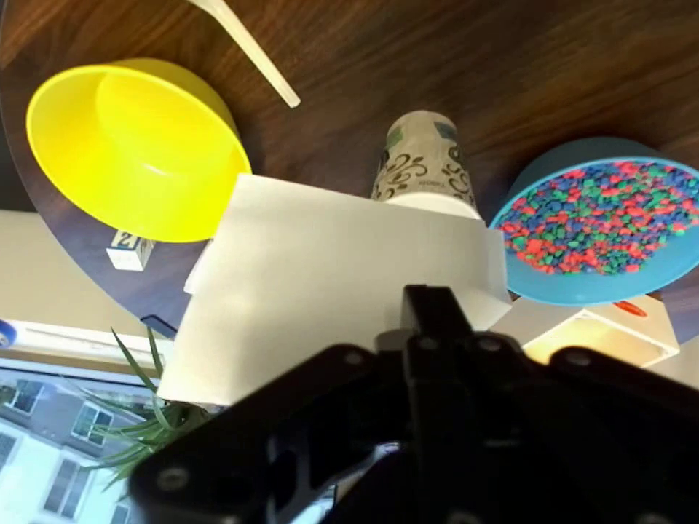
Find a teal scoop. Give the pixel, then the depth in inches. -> I can't tell, because I don't see any teal scoop.
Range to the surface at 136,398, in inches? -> approximately 52.9 inches
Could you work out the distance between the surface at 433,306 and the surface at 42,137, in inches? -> approximately 15.0 inches
